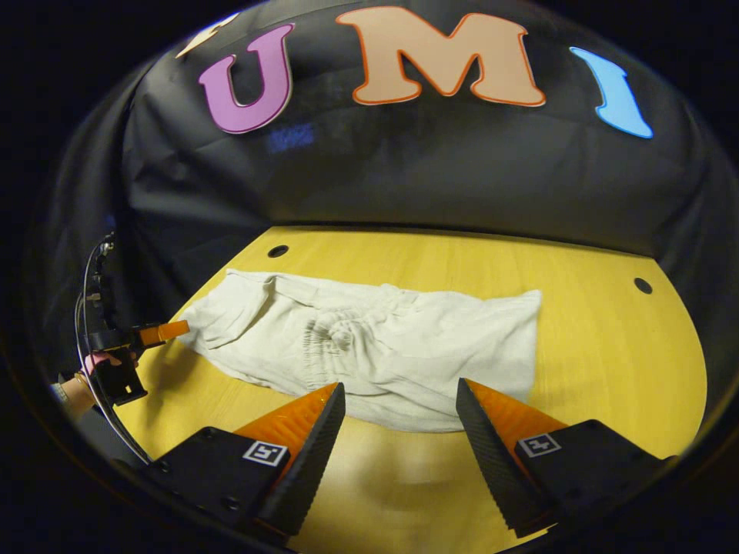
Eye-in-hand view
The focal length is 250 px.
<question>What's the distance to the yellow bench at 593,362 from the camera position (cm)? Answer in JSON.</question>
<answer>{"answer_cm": 20.5}</answer>
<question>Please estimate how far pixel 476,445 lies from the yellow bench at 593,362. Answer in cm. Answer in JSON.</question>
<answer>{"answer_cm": 27.1}</answer>
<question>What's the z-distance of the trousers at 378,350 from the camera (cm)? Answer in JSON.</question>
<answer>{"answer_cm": 28.3}</answer>
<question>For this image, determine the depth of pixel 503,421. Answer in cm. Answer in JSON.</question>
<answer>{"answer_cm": 8.4}</answer>
